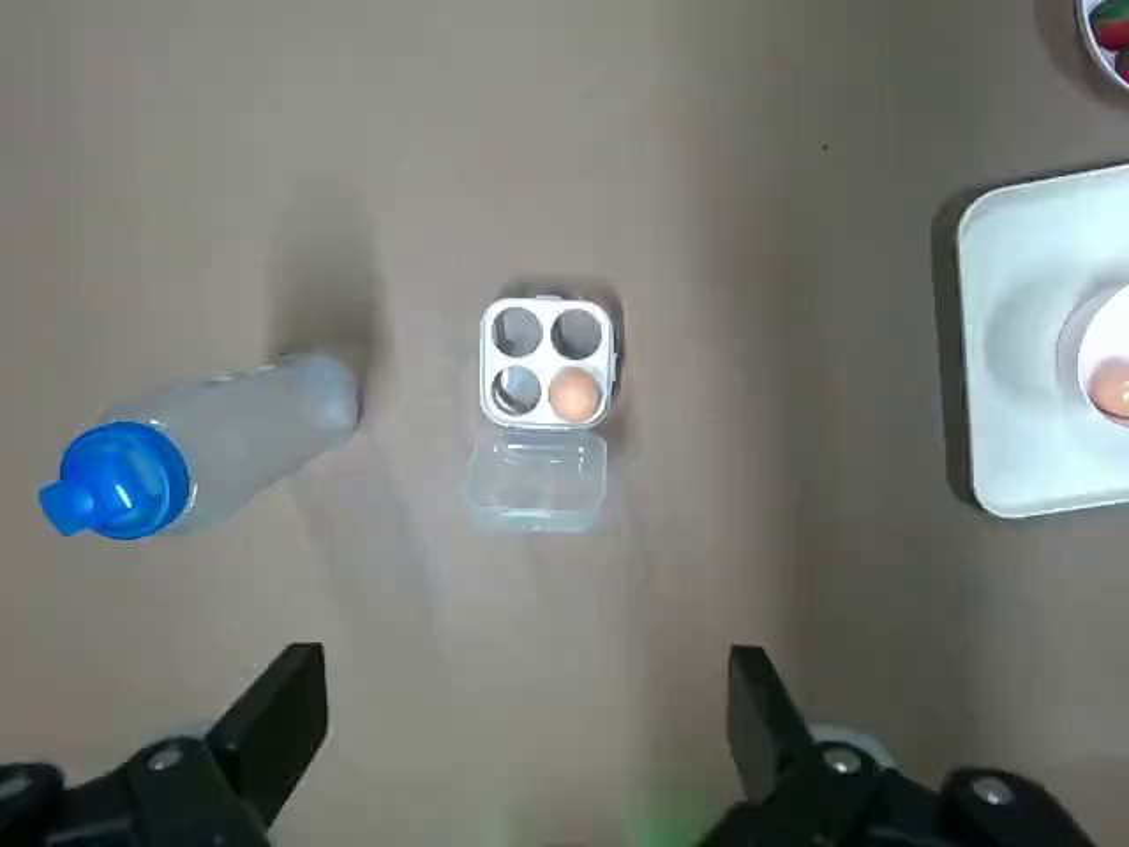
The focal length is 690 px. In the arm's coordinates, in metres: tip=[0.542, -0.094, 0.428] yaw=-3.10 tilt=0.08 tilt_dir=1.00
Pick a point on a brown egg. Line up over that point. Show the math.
Brown egg: at (574, 389)
Spot straight below the gripper: (587, 404)
Error right in the image ≈ -0.011 m
Error up in the image ≈ 0.011 m
Image right, in the arm's axes = (cos(yaw), sin(yaw)) = (cos(-3.10), sin(-3.10)) = (-0.999, -0.042)
Image up, in the arm's axes = (-sin(yaw), cos(yaw)) = (0.042, -0.999)
Move = error right · image right + error up · image up = -0.011 · (-0.999, -0.042) + 0.011 · (0.042, -0.999) = (0.011, -0.011) m
Goal = tip + move = (0.542, -0.094) + (0.011, -0.011) = (0.553, -0.105) m
Distance to move = √(0.011² + (-0.011)²) = 0.016 m
Lined up already (within 0.02 m)? 0.016 < 0.02, so yes
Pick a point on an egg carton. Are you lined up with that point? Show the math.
Egg carton: at (535, 336)
Spot straight below the gripper: (587, 404)
Error right in the image ≈ -0.043 m
Error up in the image ≈ 0.051 m
Image right, in the arm's axes = (cos(yaw), sin(yaw)) = (cos(-3.10), sin(-3.10)) = (-0.999, -0.042)
Image up, in the arm's axes = (-sin(yaw), cos(yaw)) = (0.042, -0.999)
Move = error right · image right + error up · image up = -0.043 · (-0.999, -0.042) + 0.051 · (0.042, -0.999) = (0.045, -0.049) m
Goal = tip + move = (0.542, -0.094) + (0.045, -0.049) = (0.587, -0.143) m
Distance to move = √(0.045² + (-0.049)²) = 0.067 m
Lined up (within 0.02 m)? 0.067 ≥ 0.02, so no
